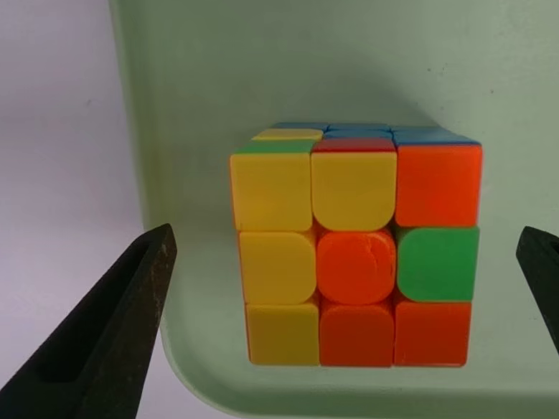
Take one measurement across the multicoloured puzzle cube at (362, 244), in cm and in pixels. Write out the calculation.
Actual size ≈ 5.5 cm
Endpoints: (238, 243), (477, 246)
Apparent size = sqrt((477 - 238)^2 + (246 - 243)^2) = 239 px
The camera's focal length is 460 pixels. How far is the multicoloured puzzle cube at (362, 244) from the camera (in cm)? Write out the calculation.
Distance = focal length * actual size / apparent size = 460 * 5.5 / 239 = 10.6 cm
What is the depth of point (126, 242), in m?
0.175
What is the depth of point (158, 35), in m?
0.147
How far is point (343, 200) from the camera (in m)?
0.104
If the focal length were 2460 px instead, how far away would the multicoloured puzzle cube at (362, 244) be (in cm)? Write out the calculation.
Distance = focal length * actual size / apparent size = 2460 * 5.5 / 239 = 56.6 cm
